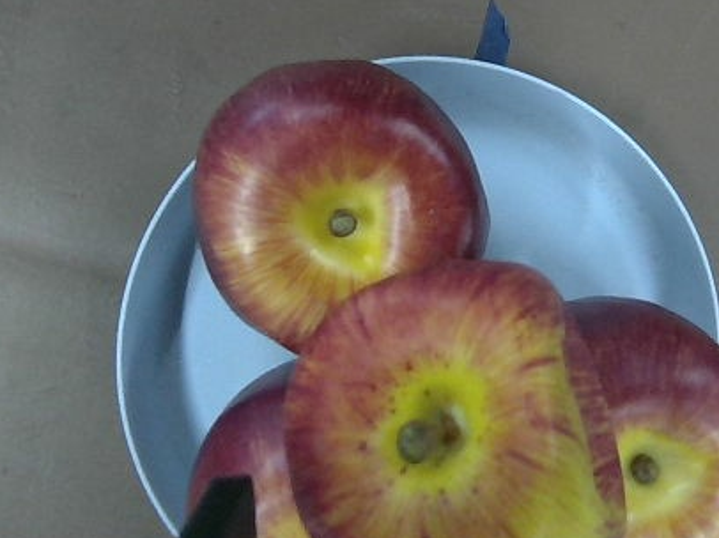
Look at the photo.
To get the tool pointing straight at the plate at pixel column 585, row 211, which way do I go and by how much?
Shift 3.3 centimeters right and 4.2 centimeters up.
Is the gripper pointing at the apple at pixel column 337, row 181 tightly enough, meaning within 5 centimeters? (Y/N)
N
If we only count the gripper's forward direction, how far is the apple at pixel column 337, row 181 from the fingertips?
That'd be 3.7 centimeters.
